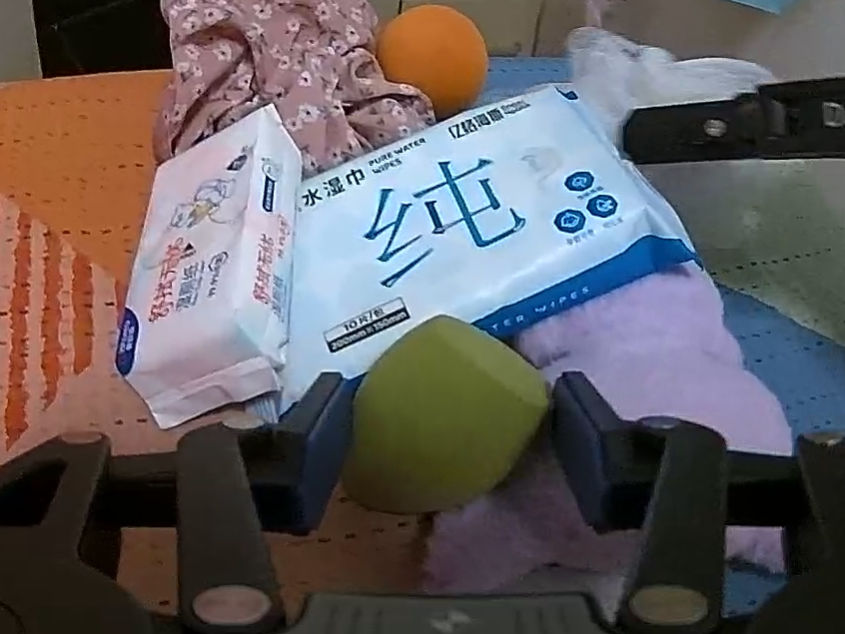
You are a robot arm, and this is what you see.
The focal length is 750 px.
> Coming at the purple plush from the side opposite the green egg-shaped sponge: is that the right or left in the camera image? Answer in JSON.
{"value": "right"}
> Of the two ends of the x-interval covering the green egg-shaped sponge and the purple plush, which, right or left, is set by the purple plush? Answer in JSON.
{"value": "right"}
